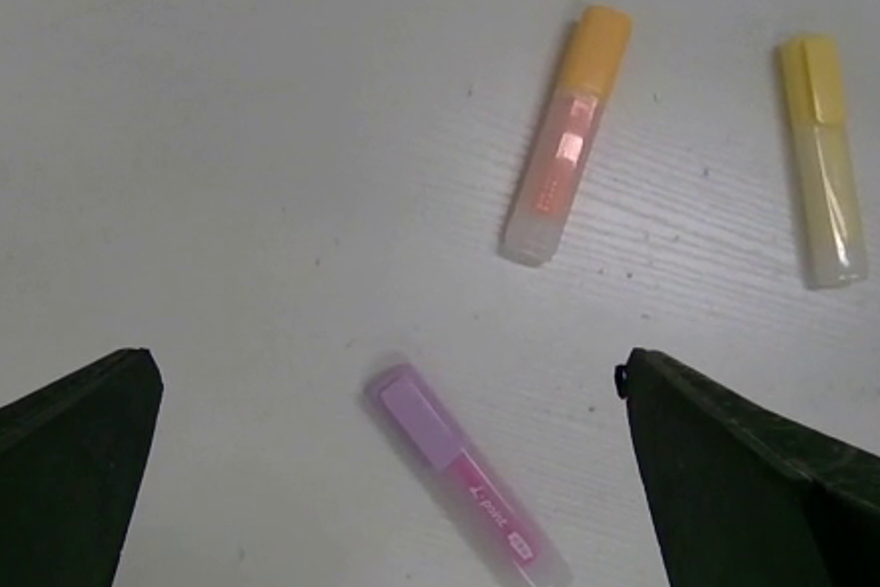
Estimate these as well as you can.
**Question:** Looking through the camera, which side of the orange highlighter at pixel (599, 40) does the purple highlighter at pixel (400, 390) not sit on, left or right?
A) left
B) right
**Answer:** B) right

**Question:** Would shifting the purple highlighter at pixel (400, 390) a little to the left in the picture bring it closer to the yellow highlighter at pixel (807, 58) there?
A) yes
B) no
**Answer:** B) no

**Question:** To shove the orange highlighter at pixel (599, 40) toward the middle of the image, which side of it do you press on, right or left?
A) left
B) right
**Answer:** B) right

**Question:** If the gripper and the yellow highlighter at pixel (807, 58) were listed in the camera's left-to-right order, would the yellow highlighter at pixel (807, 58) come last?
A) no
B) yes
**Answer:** B) yes

